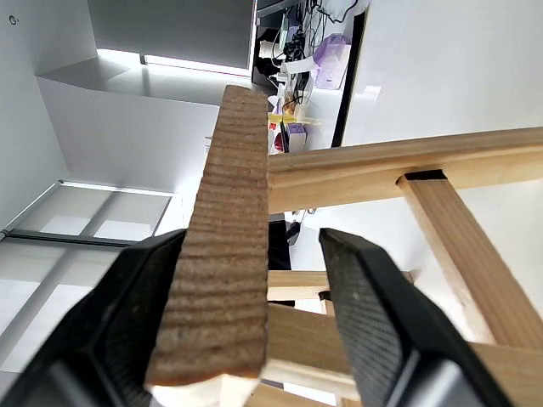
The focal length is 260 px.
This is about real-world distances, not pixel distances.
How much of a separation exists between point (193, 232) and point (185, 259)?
0.01 meters

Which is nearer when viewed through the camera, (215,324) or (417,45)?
(215,324)

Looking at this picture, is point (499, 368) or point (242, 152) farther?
point (242, 152)

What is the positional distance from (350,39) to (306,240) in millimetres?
499

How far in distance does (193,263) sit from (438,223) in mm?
120

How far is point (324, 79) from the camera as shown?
2.155 feet

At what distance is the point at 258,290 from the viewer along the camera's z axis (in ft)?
0.23

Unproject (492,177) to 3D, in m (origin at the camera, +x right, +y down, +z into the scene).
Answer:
(0.134, -0.016, 0.163)

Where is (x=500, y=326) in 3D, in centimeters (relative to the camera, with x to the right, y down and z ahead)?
(8.6, 4.6, 9.7)

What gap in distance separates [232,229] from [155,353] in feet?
0.14

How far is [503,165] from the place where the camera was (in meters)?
0.16

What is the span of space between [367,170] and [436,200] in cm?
3.9

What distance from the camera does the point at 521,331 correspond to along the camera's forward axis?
9.5cm

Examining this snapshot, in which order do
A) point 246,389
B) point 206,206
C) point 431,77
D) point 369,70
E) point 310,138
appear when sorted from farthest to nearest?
point 310,138 → point 369,70 → point 431,77 → point 206,206 → point 246,389

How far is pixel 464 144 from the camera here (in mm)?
151

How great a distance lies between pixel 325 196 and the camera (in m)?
0.15

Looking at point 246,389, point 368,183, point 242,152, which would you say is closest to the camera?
point 246,389

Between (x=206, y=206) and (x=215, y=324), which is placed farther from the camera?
(x=206, y=206)

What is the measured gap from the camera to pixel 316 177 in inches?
5.55

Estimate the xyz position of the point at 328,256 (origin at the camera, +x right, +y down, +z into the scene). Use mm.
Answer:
(22, 20, 99)

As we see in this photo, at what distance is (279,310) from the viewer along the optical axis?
0.10 meters

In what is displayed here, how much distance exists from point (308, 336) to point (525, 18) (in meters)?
0.29

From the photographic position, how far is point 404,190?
15.4cm
